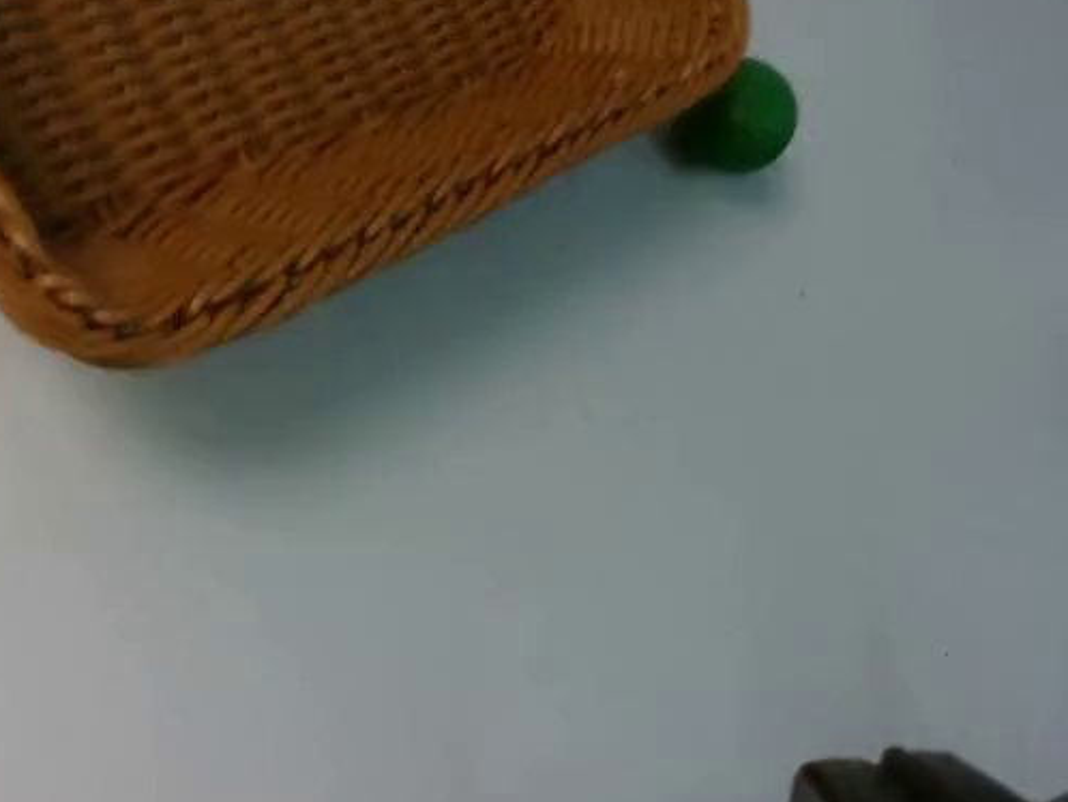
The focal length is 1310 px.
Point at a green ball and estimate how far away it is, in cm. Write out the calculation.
Position in the image: (740, 127)
Edges: (699, 163), (788, 86)
Size in the image = √((788 − 699)² + (163 − 86)²) = 118 px
Real size ≈ 4.1 cm
Distance from the camera = focal length × real size ÷ size in the image = 1310 × 4.1 ÷ 118 = 45.5 cm
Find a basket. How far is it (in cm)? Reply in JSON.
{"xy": [170, 138], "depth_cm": 34.7}
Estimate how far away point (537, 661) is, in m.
0.40
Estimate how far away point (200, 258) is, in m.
0.30
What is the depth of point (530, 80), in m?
0.41
